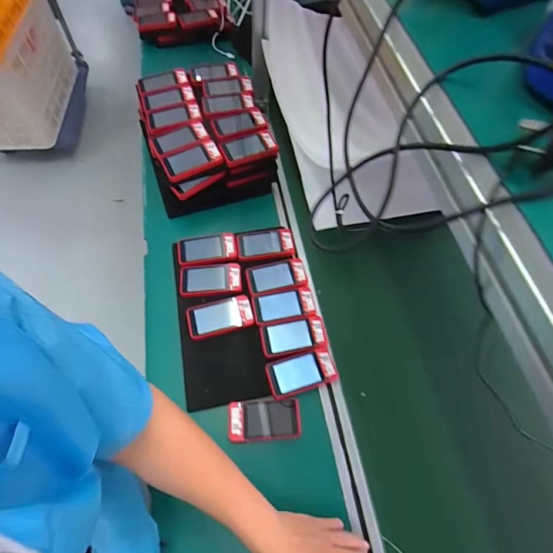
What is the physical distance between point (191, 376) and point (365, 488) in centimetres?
34.3

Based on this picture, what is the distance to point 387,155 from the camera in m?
0.285

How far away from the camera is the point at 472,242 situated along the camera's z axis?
235 millimetres

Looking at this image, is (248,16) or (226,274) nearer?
(226,274)

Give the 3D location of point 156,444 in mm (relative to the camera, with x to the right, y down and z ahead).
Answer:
(-126, 176, 361)

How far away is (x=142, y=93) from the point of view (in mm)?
787

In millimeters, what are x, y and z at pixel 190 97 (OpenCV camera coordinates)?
(-200, -417, 800)

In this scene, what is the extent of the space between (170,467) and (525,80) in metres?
0.486

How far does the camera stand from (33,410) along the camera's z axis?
227 mm

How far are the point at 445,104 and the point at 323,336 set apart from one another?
44.3cm

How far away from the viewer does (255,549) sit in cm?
41.4

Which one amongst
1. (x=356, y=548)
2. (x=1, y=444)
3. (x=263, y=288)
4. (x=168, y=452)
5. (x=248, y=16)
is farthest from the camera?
(x=248, y=16)

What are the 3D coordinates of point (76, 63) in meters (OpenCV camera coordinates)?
(-1.072, -1.138, 1.839)

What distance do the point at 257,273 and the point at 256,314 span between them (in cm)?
8.9

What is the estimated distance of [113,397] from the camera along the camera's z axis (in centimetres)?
30.5

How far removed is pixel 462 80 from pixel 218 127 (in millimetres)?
619

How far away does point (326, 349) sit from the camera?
0.635 metres

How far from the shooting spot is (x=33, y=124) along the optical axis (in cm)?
149.9

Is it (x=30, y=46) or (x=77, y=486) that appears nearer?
(x=77, y=486)

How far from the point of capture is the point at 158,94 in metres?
0.838

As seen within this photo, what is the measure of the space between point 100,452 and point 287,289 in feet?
1.441

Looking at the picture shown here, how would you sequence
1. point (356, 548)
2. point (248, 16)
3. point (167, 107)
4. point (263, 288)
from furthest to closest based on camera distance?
point (248, 16) → point (167, 107) → point (263, 288) → point (356, 548)

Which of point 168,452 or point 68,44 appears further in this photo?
point 68,44
